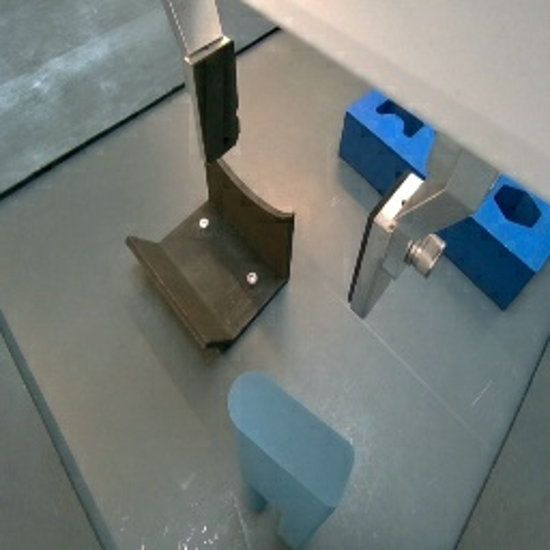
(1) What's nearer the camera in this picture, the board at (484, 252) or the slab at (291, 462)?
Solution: The closer one is the slab.
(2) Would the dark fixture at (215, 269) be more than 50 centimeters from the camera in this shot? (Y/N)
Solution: N.
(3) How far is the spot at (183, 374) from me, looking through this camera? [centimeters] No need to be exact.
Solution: It's about 30 centimeters away.
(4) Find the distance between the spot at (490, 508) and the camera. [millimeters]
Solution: Estimated at 244 millimeters.
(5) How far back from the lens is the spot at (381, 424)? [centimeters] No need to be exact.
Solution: It's about 28 centimeters away.
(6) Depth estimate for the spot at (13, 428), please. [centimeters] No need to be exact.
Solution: Roughly 25 centimeters from the viewpoint.
